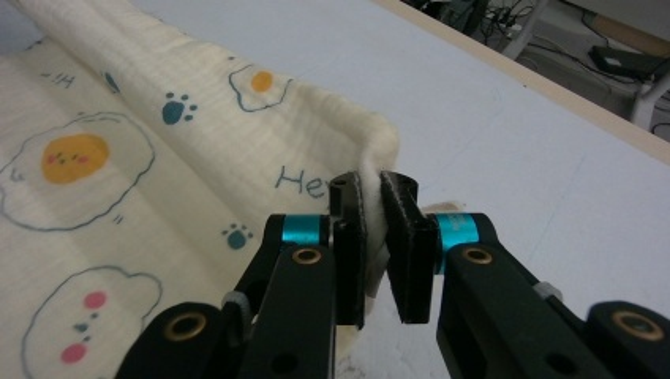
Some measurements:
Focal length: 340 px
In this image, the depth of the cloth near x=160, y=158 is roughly 20.4 centimeters.
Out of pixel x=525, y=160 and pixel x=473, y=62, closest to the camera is pixel x=525, y=160.
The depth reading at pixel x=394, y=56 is 30.7 centimeters.
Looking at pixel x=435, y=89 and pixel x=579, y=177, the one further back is pixel x=435, y=89.
